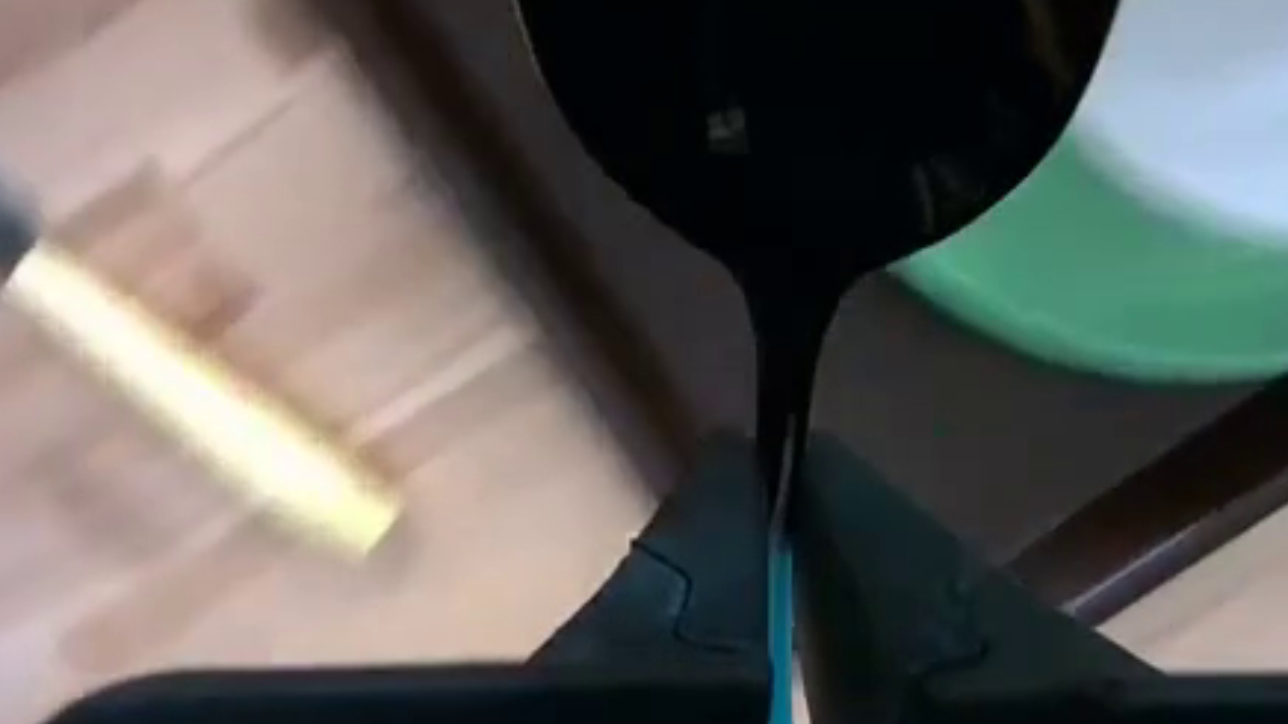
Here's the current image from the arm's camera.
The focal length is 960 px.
[request] check: width of the handle near (x=293, y=471) < 0.009 m? (Y/N)
[reply] N.
[request] What's the depth to the handle near (x=293, y=471)? Use a full sentence.
[reply] Seen from the camera, the handle near (x=293, y=471) lies at a depth of 0.245 m.
